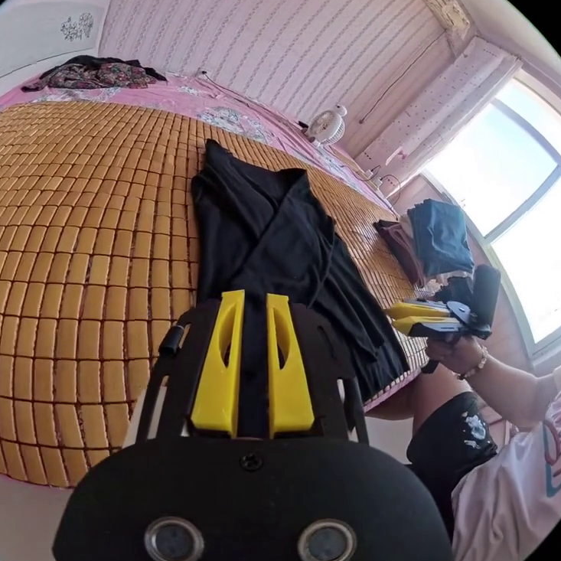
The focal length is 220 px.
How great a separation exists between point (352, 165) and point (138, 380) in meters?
1.73

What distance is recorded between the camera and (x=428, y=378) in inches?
18.57

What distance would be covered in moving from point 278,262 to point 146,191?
23.7 cm

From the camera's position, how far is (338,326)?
33.9 cm

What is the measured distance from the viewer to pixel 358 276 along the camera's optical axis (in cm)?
46.5

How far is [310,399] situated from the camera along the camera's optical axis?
66mm

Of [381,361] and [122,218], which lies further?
[381,361]

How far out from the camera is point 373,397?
31.2 cm

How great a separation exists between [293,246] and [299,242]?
2.2cm

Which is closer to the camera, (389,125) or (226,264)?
(226,264)

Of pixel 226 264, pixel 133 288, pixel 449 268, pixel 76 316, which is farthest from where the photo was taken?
pixel 449 268

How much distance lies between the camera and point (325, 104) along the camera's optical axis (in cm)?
150.7

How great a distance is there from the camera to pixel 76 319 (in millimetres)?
144

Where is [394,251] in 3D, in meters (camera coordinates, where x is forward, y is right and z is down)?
(0.749, 0.429, -0.112)

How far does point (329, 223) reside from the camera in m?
0.50

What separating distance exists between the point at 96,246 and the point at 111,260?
2.9 centimetres

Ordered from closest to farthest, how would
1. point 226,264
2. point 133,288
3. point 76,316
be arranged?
point 76,316, point 133,288, point 226,264

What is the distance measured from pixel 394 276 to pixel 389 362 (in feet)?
1.15

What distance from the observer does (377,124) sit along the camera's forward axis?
5.620ft

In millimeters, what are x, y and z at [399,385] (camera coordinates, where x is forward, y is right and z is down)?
(401, 267, 224)

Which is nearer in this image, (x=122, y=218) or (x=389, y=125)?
(x=122, y=218)

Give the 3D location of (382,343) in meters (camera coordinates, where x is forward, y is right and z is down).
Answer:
(0.374, 0.194, 0.115)

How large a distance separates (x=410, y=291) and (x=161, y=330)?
73.3 cm
